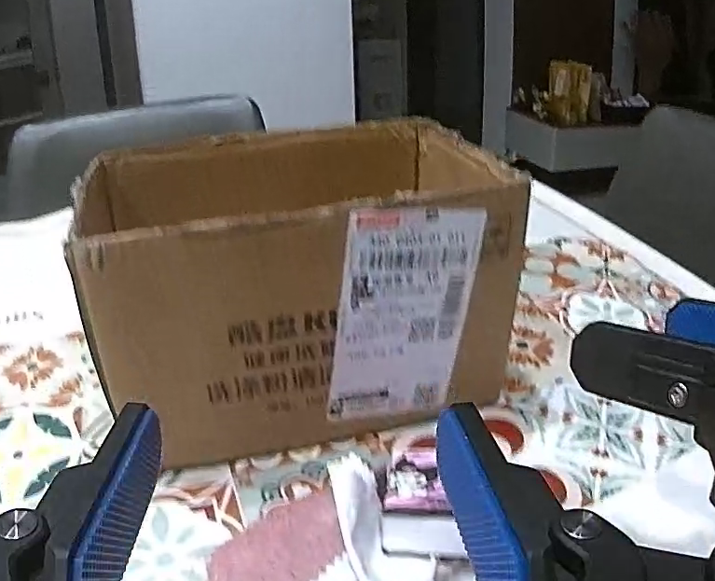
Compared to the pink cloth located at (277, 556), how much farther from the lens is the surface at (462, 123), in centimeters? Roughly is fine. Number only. 291
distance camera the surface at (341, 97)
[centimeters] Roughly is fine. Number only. 154
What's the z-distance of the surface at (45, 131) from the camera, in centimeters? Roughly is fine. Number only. 66
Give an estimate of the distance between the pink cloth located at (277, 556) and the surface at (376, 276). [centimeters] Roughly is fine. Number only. 14
